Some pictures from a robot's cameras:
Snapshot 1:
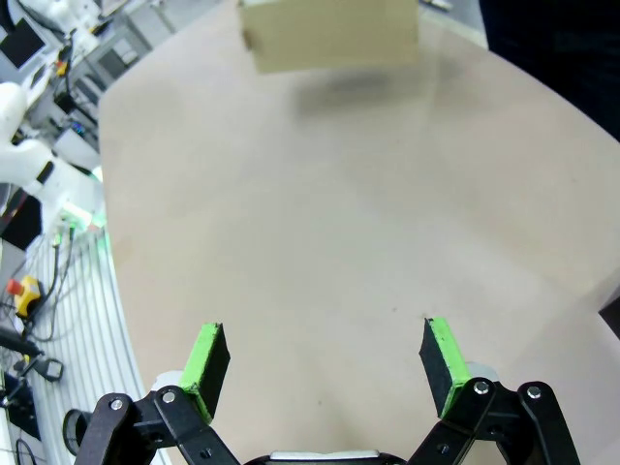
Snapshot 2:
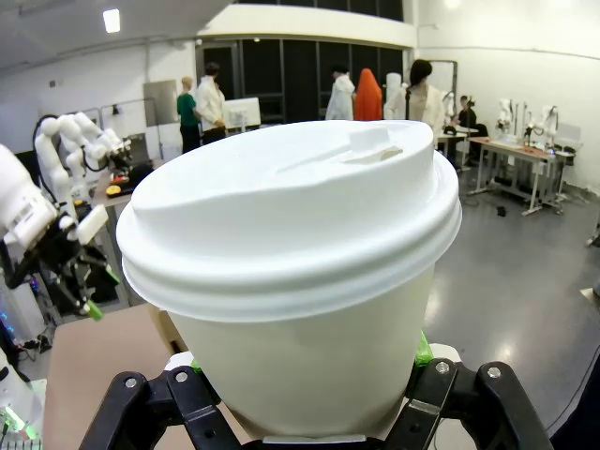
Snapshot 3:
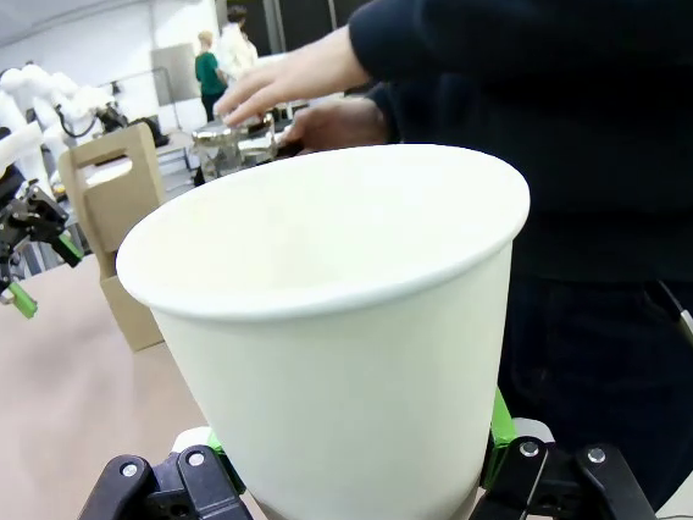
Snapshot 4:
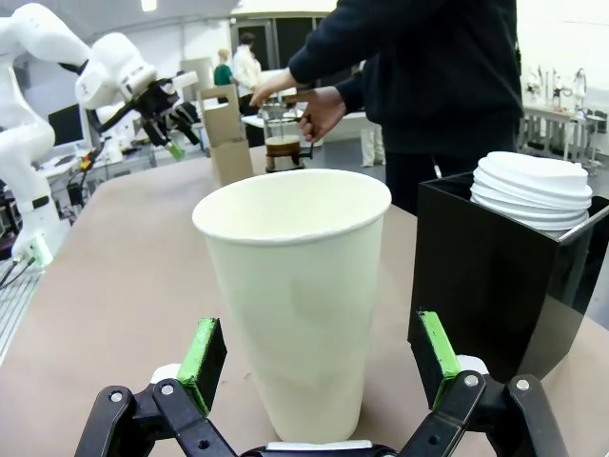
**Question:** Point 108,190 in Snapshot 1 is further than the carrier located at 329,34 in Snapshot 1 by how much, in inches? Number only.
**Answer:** 8.2

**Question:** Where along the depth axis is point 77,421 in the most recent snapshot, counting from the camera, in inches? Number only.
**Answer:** 8.5

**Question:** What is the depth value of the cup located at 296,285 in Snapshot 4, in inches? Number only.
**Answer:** 5.0

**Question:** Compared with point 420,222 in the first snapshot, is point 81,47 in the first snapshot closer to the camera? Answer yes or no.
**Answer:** no

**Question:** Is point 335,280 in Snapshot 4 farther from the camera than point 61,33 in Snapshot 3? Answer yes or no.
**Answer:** no

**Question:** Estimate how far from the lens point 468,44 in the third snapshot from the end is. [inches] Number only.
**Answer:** 215.2

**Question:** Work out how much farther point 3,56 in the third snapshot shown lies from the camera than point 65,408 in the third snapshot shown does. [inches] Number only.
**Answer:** 151.0

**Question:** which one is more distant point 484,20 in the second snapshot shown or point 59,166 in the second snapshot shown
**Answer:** point 484,20 in the second snapshot shown

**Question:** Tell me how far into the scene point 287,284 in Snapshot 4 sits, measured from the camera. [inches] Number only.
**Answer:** 5.0

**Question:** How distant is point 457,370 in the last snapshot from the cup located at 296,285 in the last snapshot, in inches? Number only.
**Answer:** 2.5

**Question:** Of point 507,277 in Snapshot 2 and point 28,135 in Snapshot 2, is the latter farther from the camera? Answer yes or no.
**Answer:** yes

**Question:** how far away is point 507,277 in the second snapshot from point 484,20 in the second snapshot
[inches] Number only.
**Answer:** 212.8

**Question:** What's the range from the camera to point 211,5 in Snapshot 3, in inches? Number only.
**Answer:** 208.8

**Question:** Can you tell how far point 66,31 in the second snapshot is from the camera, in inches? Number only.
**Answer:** 122.7

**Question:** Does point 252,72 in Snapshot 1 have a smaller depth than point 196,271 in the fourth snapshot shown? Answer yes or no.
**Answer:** no

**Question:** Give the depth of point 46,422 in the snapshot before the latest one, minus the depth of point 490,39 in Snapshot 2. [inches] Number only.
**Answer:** -183.9

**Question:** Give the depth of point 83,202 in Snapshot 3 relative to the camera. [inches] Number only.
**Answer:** 17.1

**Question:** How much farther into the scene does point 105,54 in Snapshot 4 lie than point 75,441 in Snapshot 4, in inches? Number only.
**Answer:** 15.6

